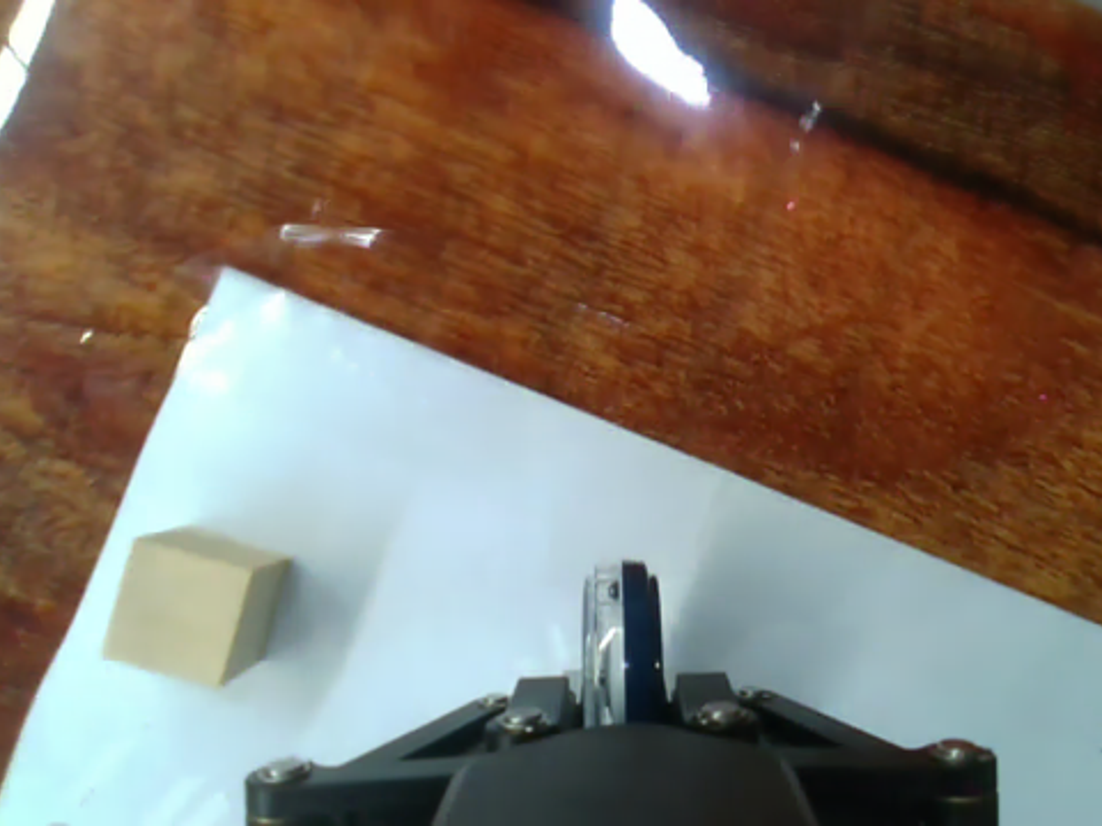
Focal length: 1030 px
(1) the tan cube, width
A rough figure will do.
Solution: approximately 0.04 meters
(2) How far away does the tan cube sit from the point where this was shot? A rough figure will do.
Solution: approximately 0.25 meters
